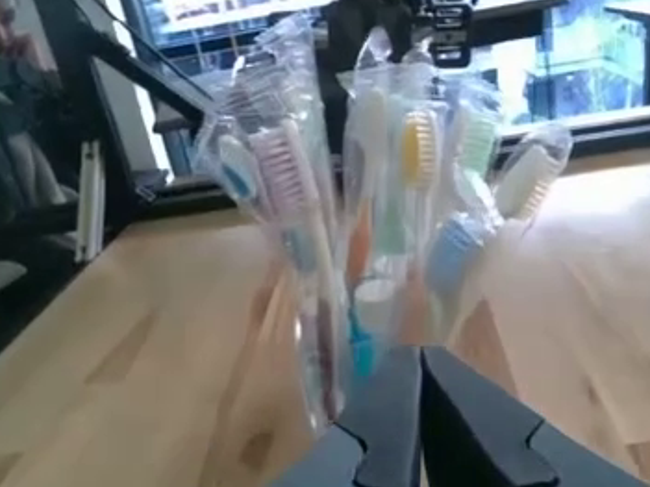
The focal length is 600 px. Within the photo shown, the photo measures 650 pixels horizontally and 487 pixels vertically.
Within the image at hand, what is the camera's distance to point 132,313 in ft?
1.706

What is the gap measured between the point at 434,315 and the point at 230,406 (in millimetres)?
236

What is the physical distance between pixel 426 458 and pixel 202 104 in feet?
2.227

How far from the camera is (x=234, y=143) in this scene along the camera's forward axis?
0.189m

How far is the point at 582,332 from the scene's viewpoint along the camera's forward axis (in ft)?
1.217

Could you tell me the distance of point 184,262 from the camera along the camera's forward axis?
598 mm

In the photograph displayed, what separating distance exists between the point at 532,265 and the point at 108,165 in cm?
51.6

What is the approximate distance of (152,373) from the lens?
43.1 cm

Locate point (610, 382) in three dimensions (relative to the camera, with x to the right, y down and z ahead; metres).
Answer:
(0.161, 0.078, 0.325)

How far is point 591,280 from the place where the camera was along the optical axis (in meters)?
0.424

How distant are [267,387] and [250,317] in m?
0.097

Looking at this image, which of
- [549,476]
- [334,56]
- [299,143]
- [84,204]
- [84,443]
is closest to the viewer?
[549,476]

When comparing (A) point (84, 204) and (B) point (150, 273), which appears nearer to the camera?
(B) point (150, 273)

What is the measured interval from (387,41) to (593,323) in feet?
0.958

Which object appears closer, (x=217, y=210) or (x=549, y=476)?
(x=549, y=476)

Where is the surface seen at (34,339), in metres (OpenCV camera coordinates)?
(-0.238, 0.080, 0.508)

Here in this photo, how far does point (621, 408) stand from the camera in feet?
0.998

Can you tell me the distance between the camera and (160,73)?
2.359ft

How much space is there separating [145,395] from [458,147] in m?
0.297

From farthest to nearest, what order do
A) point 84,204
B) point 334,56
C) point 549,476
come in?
point 84,204
point 334,56
point 549,476

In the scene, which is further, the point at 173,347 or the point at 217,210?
the point at 217,210

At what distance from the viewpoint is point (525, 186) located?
8.93 inches

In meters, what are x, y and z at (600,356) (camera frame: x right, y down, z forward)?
(0.166, 0.068, 0.346)
